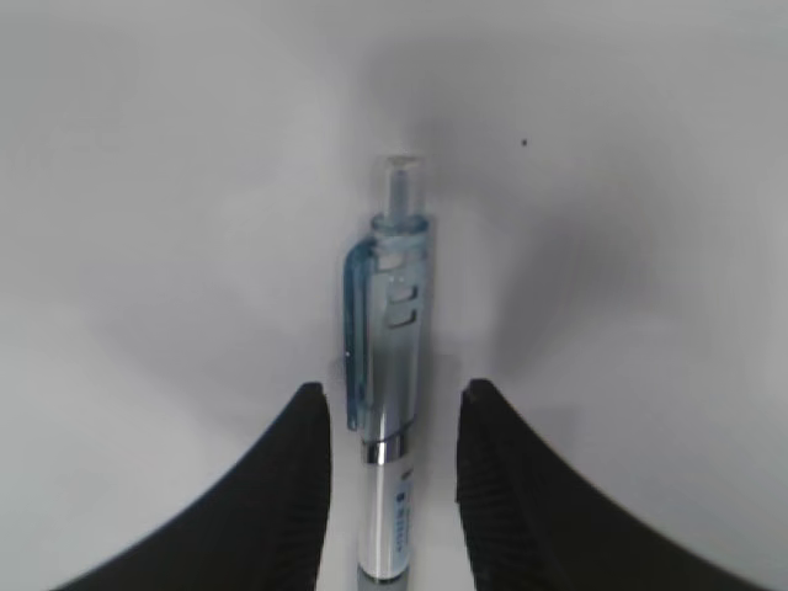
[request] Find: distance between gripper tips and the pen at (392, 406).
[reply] Roughly 0.3 centimetres
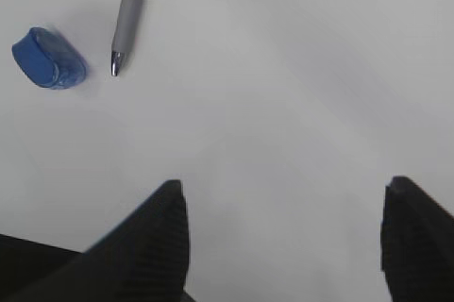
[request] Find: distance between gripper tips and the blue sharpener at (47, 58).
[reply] Roughly 20.8 centimetres
